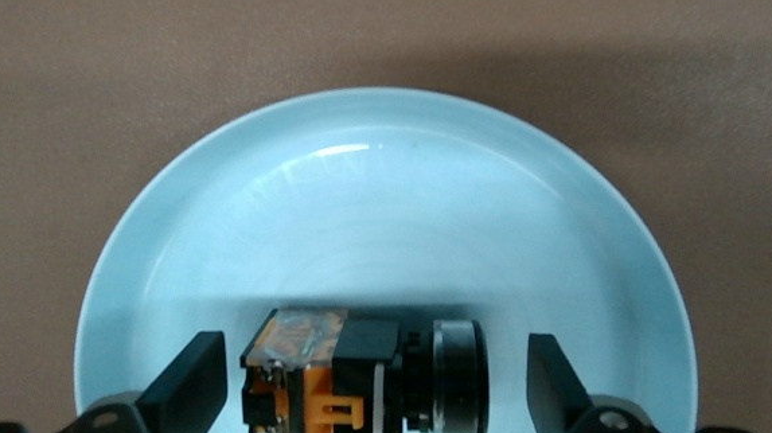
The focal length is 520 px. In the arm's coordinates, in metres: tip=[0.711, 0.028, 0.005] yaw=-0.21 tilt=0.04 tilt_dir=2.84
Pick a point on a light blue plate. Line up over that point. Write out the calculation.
Light blue plate: pixel (378, 172)
Spot straight below the gripper: (376, 362)
Gap right in the picture ≈ 0.002 m
Gap up in the picture ≈ 0.061 m
Picture right, in the arm's axes = (cos(yaw), sin(yaw)) = (cos(-0.21), sin(-0.21)) = (0.978, -0.208)
Picture up, in the arm's axes = (-sin(yaw), cos(yaw)) = (0.208, 0.978)
Move = gap right * picture right + gap up * picture up = 0.002 * (0.978, -0.208) + 0.061 * (0.208, 0.978) = (0.015, 0.059) m
Goal = tip + move = (0.711, 0.028) + (0.015, 0.059) = (0.726, 0.087) m
Distance to move = sqrt(0.015^2 + 0.059^2) = 0.061 m
Lined up to begin with (within 0.02 m)? 0.061 >= 0.02, so no
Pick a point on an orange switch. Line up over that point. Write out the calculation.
Orange switch: pixel (358, 383)
Spot straight below the gripper: (376, 362)
Gap right in the picture ≈ -0.002 m
Gap up in the picture ≈ 0.007 m (measured parallel to the ground, though from here the point appears below the landing spot)
Picture right, in the arm's axes = (cos(yaw), sin(yaw)) = (cos(-0.21), sin(-0.21)) = (0.978, -0.208)
Picture up, in the arm's axes = (-sin(yaw), cos(yaw)) = (0.208, 0.978)
Move = gap right * picture right + gap up * picture up = -0.002 * (0.978, -0.208) + 0.007 * (0.208, 0.978) = (0.000, 0.007) m
Goal = tip + move = (0.711, 0.028) + (0.000, 0.007) = (0.711, 0.035) m
Distance to move = sqrt(0.000^2 + 0.007^2) = 0.007 m
Lined up to begin with (within 0.02 m)? 0.007 < 0.02, so yes
